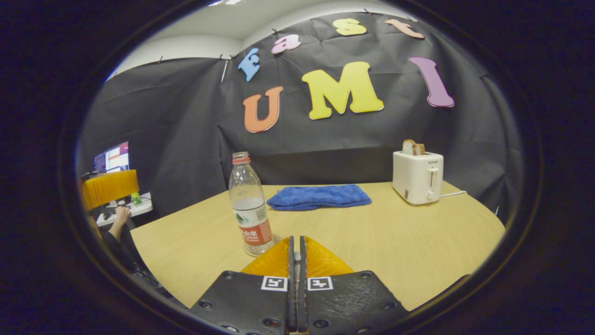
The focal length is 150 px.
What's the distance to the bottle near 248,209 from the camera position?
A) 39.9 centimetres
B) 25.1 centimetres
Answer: B) 25.1 centimetres
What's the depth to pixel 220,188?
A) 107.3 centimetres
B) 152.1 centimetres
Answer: A) 107.3 centimetres
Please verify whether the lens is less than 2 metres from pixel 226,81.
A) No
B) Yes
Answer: B) Yes
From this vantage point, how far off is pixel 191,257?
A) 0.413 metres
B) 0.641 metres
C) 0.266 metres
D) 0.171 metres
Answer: C) 0.266 metres
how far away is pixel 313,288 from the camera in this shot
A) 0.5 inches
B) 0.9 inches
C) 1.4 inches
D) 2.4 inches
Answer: D) 2.4 inches
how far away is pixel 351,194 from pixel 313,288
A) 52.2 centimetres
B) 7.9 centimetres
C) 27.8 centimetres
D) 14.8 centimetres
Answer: A) 52.2 centimetres
